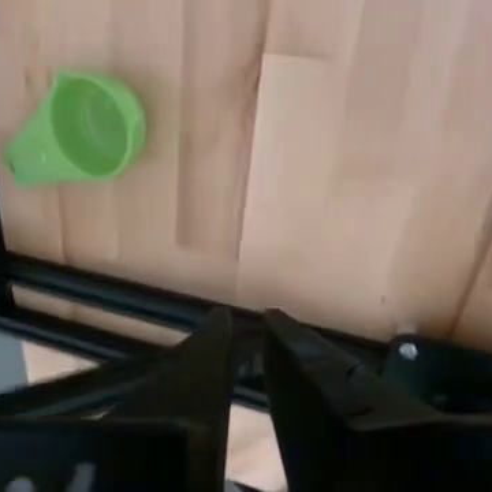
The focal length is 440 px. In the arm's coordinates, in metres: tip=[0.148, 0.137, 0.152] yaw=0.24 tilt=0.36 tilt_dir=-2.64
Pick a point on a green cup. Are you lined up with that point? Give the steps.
Green cup: at (79, 141)
Spot straight below the gripper: (327, 162)
Error right in the image ≈ -0.146 m
Error up in the image ≈ 0.004 m
Image right, in the arm's axes = (cos(yaw), sin(yaw)) = (cos(0.24), sin(0.24)) = (0.971, 0.238)
Image up, in the arm's axes = (-sin(yaw), cos(yaw)) = (-0.238, 0.971)
Move = error right * image right + error up * image up = -0.146 * (0.971, 0.238) + 0.004 * (-0.238, 0.971) = (-0.143, -0.031) m
Goal = tip + move = (0.148, 0.137) + (-0.143, -0.031) = (0.005, 0.106) m
Length of the move = sqrt((-0.143)^2 + (-0.031)^2) = 0.146 m
Lined up (within 0.02 m)? 0.146 >= 0.02, so no
